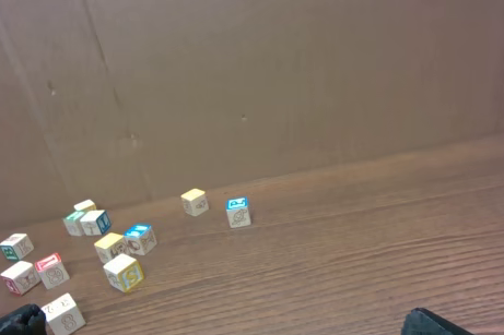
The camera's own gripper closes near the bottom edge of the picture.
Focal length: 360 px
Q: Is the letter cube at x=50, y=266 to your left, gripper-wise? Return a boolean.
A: true
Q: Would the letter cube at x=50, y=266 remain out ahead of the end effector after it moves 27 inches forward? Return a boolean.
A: false
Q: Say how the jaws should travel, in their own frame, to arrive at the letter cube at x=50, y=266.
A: left 9.3 inches, down 7.9 inches, forward 11.8 inches
